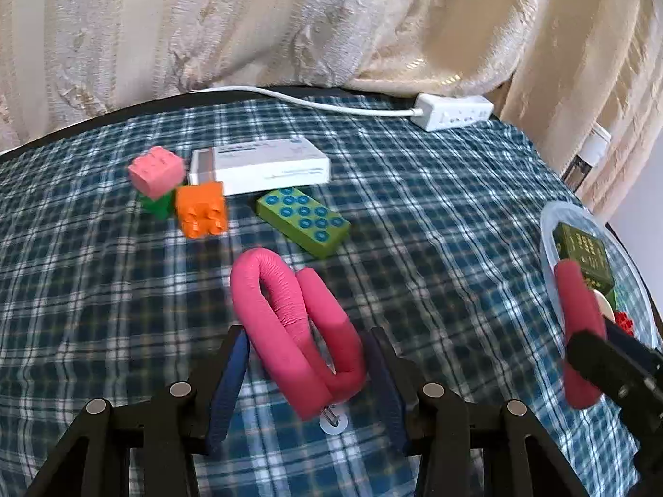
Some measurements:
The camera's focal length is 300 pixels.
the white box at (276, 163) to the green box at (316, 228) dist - 5.4 centimeters
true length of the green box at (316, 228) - 6.2 centimeters
